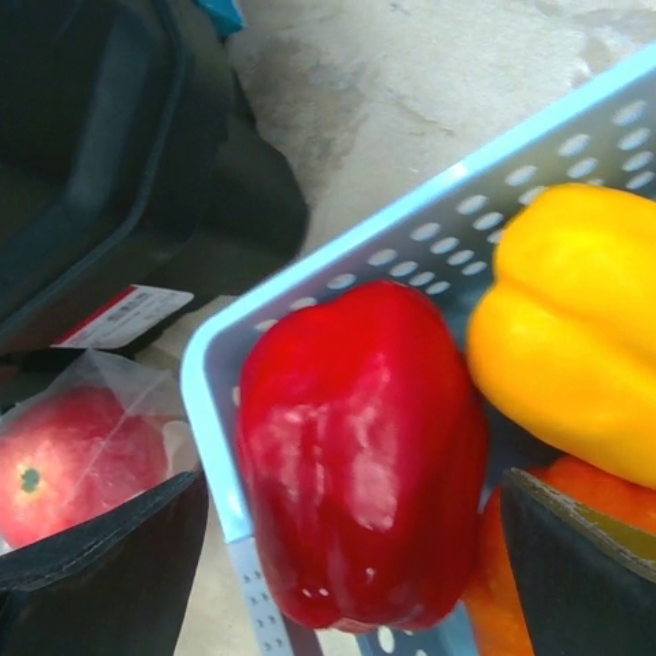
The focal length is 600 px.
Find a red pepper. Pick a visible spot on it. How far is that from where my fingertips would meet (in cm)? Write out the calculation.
Where the fingertips would meet: pixel (348, 481), depth ~ 14.6 cm
Red pepper: pixel (361, 453), depth ~ 14.4 cm
Forward = object depth - fingertip depth = 14.4 - 14.6 = -0.2 cm
Right of the fingertips ~ 0.3 cm
Down from the fingertips ~ -0.8 cm
Distance = sqrt(forward**2 + right**2 + down**2) = sqrt((-0.2)**2 + 0.3**2 + (-0.8)**2) = 0.9 cm
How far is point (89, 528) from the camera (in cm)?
9.7
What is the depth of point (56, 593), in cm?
7.2
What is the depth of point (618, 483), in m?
0.155
